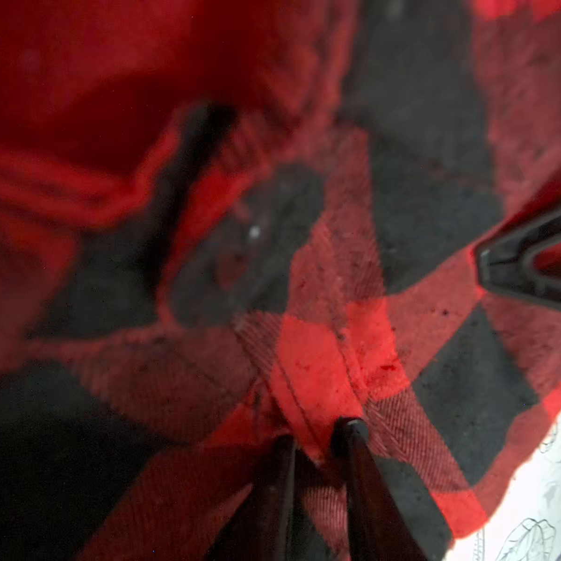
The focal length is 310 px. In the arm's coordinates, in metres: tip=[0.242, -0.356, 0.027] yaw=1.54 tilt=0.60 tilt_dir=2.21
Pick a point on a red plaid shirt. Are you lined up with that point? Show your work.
Red plaid shirt: pixel (326, 350)
Where the gripper would land, going straight down: (319, 442)
Gap right in the picture: about 0.003 m
Gap up in the picture: about 0.028 m
Picture right, in the arm's axes = (cos(yaw), sin(yaw)) = (cos(1.54), sin(1.54)) = (0.031, 1.000)
Picture up, in the arm's axes = (-sin(yaw), cos(yaw)) = (-1.000, 0.031)
Move = gap right * picture right + gap up * picture up = 0.003 * (0.031, 1.000) + 0.028 * (-1.000, 0.031) = (-0.028, 0.004) m
New position = tip + move = (0.242, -0.356) + (-0.028, 0.004) = (0.214, -0.352) m
Length of the move = sqrt((-0.028)^2 + 0.004^2) = 0.028 m
Lined up (within 0.02 m)? 0.028 >= 0.02, so no
